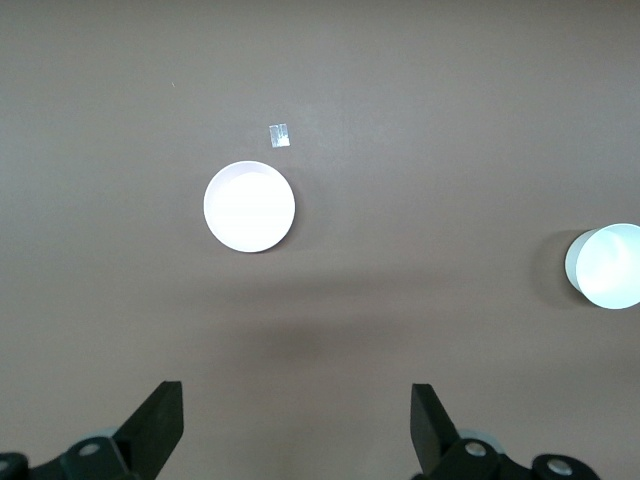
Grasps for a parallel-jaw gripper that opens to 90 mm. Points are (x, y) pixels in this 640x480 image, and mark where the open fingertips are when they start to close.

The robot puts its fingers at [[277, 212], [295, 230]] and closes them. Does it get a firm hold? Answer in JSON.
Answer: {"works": true}

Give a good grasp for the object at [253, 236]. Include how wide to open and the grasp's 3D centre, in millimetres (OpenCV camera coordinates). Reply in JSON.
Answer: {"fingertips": [[256, 228], [261, 255]], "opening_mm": 40, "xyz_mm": [-90, -3, 548]}

